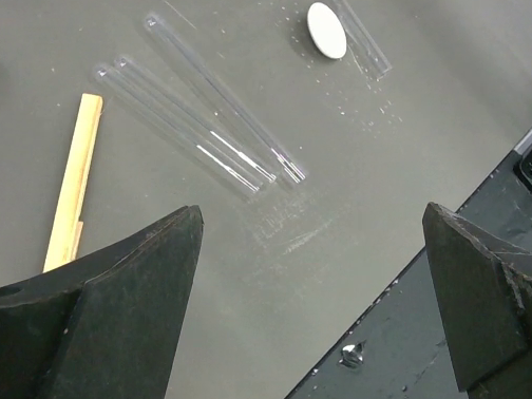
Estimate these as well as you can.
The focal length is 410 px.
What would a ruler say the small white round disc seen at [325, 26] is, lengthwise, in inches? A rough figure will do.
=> ~2 in
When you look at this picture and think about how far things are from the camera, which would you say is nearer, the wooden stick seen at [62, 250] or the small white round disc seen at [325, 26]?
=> the wooden stick
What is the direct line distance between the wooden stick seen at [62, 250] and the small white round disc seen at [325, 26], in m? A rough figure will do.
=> ~0.27 m
